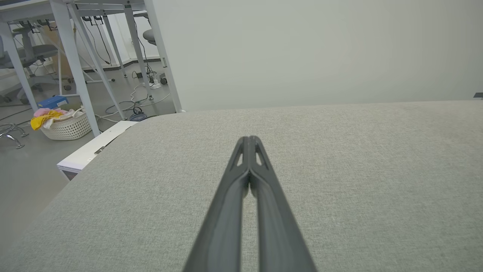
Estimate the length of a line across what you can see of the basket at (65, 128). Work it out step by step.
Physical span ≈ 13.5 cm
Endpoints: (62, 119), (71, 140)
Span in the image = sqrt((71 - 62)^2 + (140 - 119)^2) = 23 px
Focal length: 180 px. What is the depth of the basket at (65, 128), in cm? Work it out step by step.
Depth = focal length * physical span / span in the image = 180 * 13.5 / 23 = 105.7 cm
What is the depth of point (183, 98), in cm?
76.0
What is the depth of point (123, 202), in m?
0.261
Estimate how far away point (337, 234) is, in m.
0.197
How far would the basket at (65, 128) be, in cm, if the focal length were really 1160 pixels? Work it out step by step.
Depth = focal length * physical span / span in the image = 1160 * 13.5 / 23 = 680.9 cm
